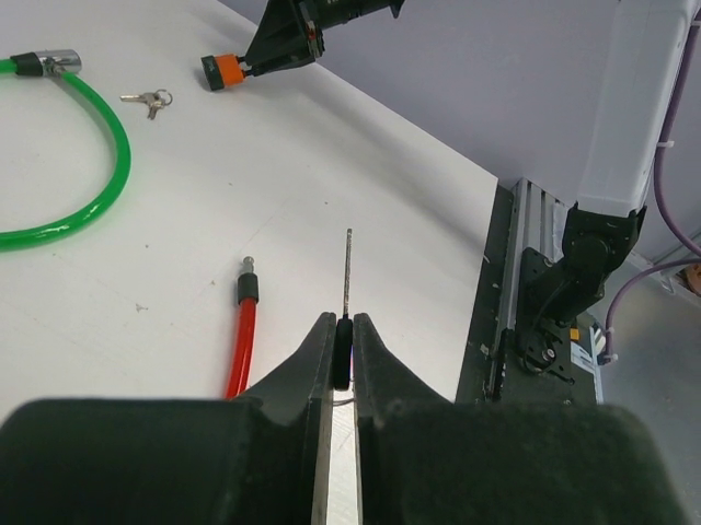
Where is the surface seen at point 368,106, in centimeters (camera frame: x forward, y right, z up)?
(68.2, 2.5, 26.1)

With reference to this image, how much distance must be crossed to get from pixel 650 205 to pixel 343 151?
1.747ft

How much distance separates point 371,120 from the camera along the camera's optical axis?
653 millimetres

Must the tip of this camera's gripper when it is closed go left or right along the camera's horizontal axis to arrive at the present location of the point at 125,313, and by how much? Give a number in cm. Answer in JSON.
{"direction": "left", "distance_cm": 16.3}

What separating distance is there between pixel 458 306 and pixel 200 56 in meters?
0.47

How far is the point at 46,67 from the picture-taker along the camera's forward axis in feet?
1.35

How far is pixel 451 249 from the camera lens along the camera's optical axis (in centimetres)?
53.2

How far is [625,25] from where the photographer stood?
364mm

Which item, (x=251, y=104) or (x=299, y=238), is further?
(x=251, y=104)

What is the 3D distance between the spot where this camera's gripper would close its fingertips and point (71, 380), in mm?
219

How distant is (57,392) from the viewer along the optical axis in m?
0.26

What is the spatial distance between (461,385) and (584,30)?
544 millimetres

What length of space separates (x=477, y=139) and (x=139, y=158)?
556 millimetres

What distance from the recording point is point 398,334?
410 mm

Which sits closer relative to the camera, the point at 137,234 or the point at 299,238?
the point at 137,234

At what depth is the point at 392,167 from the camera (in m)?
0.59

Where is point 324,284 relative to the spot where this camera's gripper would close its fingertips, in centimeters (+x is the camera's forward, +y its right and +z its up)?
(25.9, -2.3, 0.3)

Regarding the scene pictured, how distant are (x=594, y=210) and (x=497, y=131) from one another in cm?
34.7

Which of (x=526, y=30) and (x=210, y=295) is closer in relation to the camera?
(x=210, y=295)

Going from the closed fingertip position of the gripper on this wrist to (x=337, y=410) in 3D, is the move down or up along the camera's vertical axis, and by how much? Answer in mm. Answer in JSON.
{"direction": "down", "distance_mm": 93}

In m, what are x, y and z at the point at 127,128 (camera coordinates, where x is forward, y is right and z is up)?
(0.427, -0.228, 0.142)

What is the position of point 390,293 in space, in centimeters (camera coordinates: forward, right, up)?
(44.0, 3.9, -2.6)

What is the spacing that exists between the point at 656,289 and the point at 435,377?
0.53 meters

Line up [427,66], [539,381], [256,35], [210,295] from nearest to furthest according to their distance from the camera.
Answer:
[210,295]
[539,381]
[256,35]
[427,66]

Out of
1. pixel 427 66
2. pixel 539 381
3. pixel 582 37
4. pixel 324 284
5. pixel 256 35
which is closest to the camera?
pixel 324 284

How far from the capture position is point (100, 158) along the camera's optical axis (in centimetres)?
38.9

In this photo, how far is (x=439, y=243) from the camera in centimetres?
53.0
